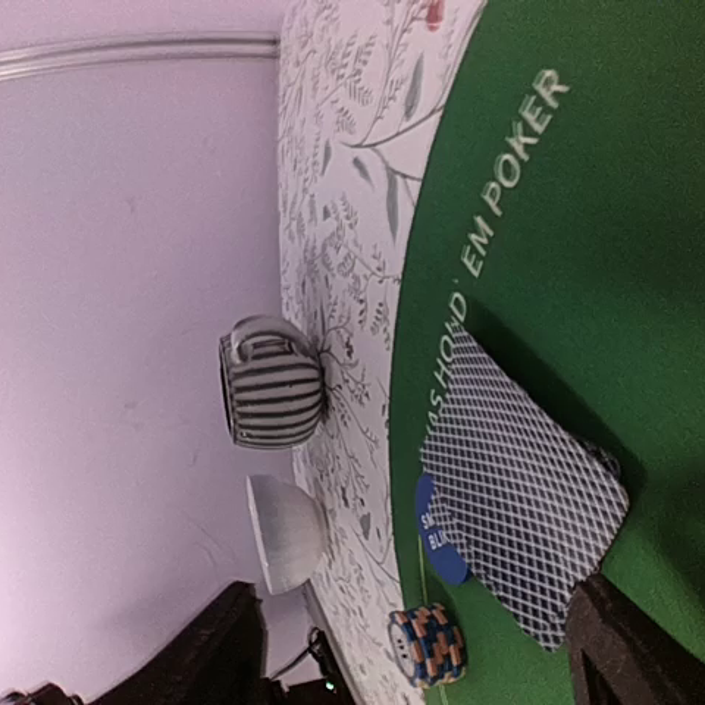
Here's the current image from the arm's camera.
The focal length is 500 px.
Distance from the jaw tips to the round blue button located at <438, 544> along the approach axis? About 81 mm.
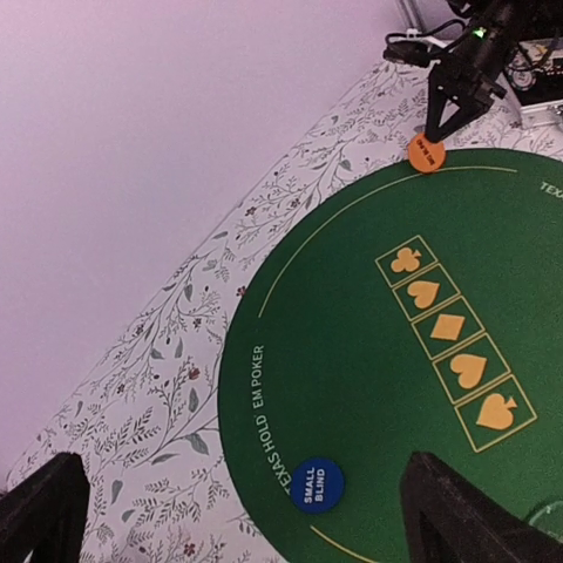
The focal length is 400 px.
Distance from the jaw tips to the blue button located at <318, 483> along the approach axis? About 134 mm.
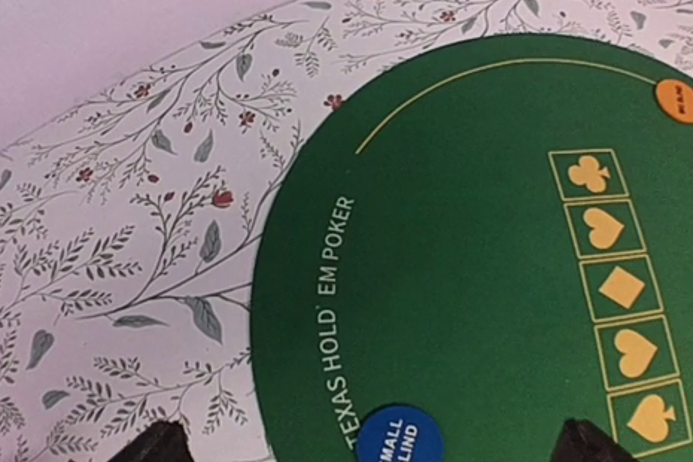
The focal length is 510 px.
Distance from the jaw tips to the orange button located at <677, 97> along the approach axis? About 329 mm.
